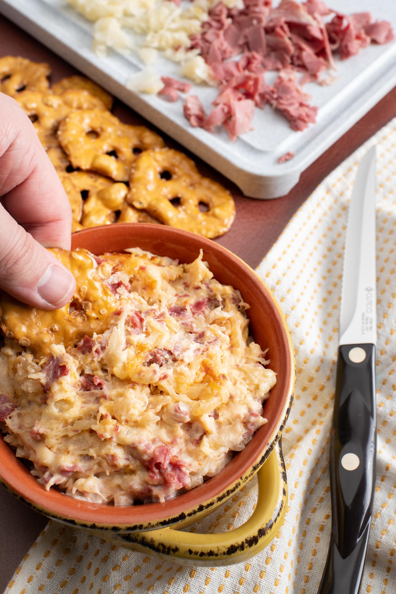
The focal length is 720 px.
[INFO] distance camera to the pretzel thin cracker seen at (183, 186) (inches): 12.3
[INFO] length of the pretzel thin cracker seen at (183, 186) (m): 0.049
